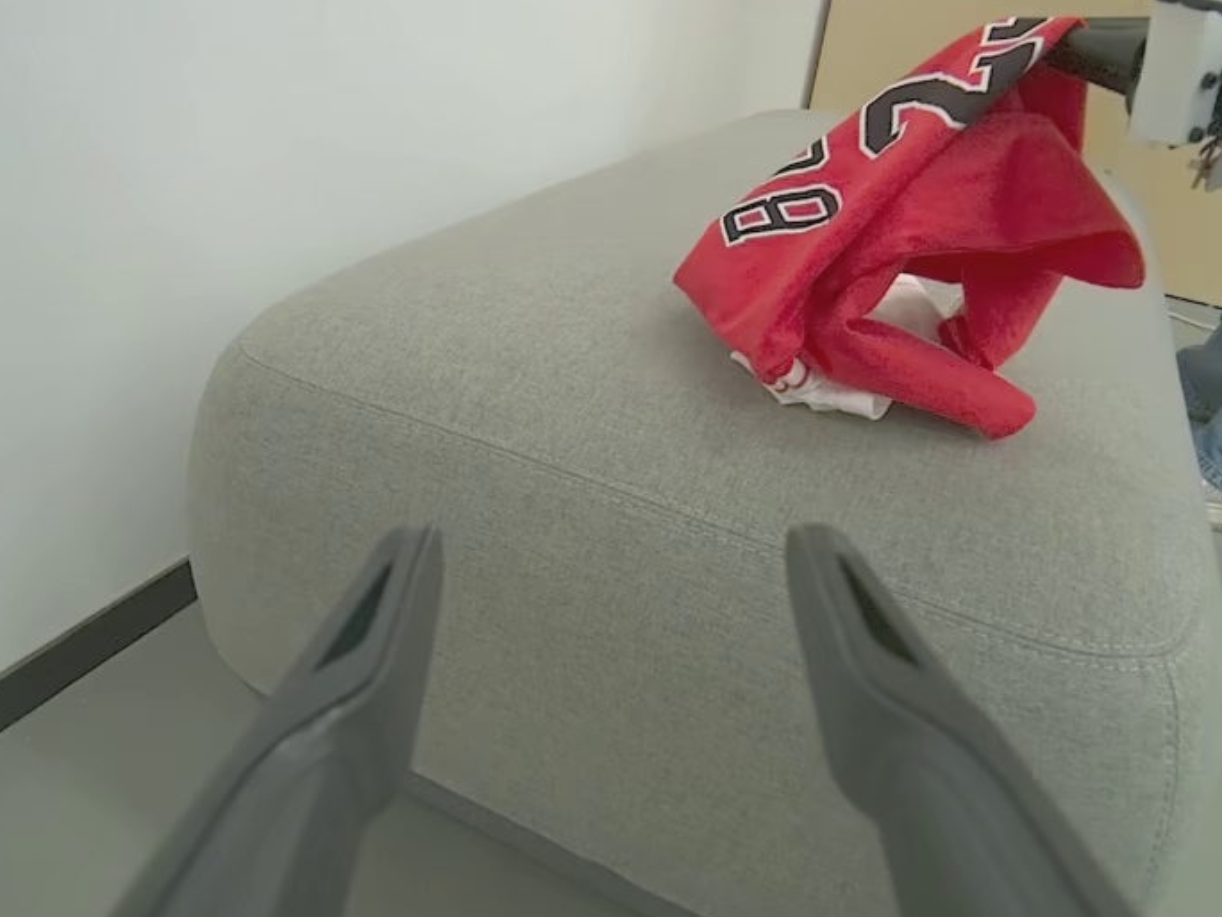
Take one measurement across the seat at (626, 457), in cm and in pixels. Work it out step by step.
True span ≈ 54.1 cm
Opposite edges: (300, 291), (1221, 760)
Apparent span = √((1221 - 300)² + (760 - 291)²) = 1034 px
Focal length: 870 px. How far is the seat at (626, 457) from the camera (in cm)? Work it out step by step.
Depth = focal length · true span / apparent span = 870 · 54.1 / 1034 = 45.5 cm
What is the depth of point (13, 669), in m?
0.669
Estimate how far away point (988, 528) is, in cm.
39.0
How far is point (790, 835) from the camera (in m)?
0.418
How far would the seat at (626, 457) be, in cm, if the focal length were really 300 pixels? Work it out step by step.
Depth = focal length · true span / apparent span = 300 · 54.1 / 1034 = 15.7 cm
